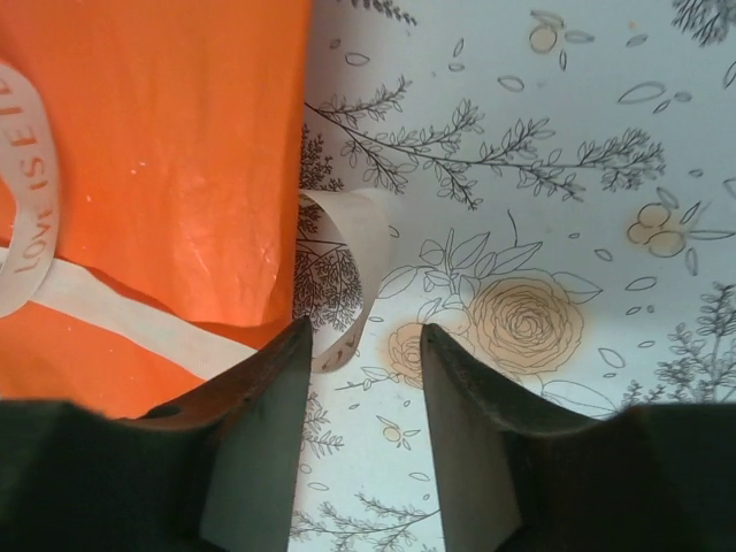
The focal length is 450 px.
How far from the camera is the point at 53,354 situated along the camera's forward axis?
8.31 inches

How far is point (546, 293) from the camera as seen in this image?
155mm

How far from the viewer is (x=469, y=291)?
0.538ft

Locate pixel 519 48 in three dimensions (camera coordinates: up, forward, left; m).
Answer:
(0.067, 0.134, -0.045)

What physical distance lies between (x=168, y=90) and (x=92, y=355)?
13.4cm

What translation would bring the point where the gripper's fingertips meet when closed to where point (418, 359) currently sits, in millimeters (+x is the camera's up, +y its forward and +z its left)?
(-15, 32, -21)

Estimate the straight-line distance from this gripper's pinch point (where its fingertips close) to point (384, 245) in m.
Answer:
0.03

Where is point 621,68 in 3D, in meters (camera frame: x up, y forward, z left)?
(0.058, 0.127, -0.071)

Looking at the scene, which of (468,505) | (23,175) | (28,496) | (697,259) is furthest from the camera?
(23,175)

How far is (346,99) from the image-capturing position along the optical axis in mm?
157

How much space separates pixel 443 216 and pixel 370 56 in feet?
0.19

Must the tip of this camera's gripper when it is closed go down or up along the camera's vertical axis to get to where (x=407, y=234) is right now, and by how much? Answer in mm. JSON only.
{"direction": "up", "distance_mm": 34}

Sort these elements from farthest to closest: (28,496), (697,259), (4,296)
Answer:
1. (4,296)
2. (697,259)
3. (28,496)

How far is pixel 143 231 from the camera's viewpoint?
0.16m

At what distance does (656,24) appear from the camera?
121mm

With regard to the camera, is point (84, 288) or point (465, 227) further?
point (84, 288)

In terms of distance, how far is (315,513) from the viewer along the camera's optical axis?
232mm

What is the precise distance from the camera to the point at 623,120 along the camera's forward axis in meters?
0.13

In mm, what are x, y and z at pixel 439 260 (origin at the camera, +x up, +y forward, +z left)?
(5, 164, -25)

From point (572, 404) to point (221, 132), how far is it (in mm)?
150

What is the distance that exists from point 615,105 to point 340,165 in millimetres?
90

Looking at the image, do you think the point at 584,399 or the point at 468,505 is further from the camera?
the point at 584,399

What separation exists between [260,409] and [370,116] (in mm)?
112

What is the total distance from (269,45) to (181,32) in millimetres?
26

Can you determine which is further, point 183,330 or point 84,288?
point 84,288

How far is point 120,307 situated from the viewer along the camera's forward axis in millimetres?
181

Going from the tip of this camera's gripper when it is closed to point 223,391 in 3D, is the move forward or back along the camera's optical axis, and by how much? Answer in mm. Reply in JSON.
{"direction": "back", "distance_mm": 62}
